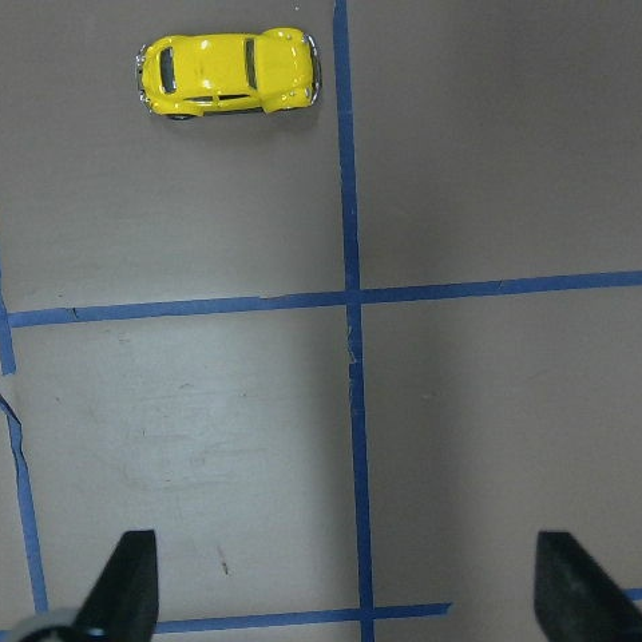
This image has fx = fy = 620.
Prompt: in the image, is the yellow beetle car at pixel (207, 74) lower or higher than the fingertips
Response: Higher

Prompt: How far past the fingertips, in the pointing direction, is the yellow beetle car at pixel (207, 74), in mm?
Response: Approximately 237 mm

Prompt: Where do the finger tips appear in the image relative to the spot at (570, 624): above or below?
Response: Above

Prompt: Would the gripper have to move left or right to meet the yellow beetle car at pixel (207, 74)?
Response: Left

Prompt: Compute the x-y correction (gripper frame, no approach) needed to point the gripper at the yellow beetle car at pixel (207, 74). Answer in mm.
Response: 65 mm left, then 186 mm up

